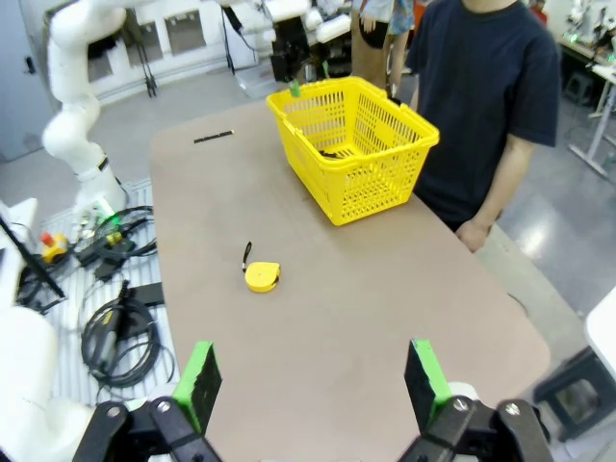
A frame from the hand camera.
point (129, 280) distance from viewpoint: 85.5 cm
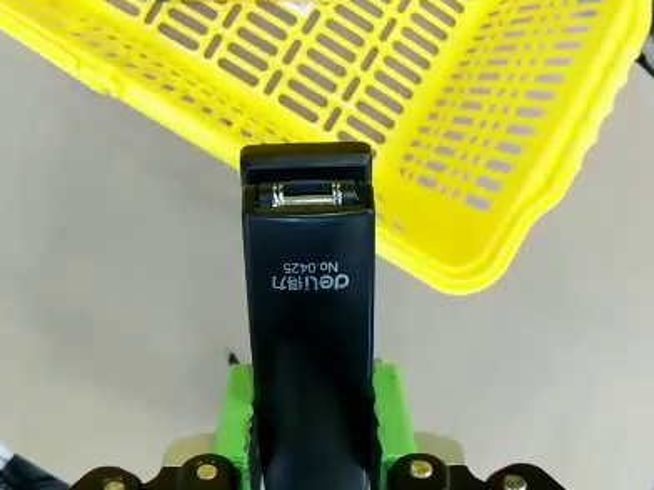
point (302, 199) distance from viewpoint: 11.7 cm
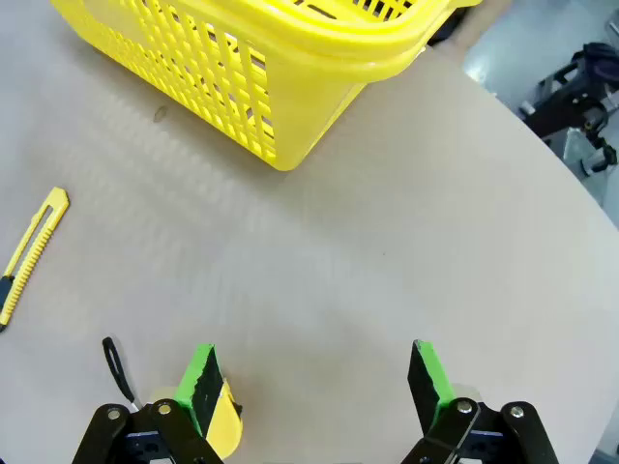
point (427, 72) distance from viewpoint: 31.0 cm
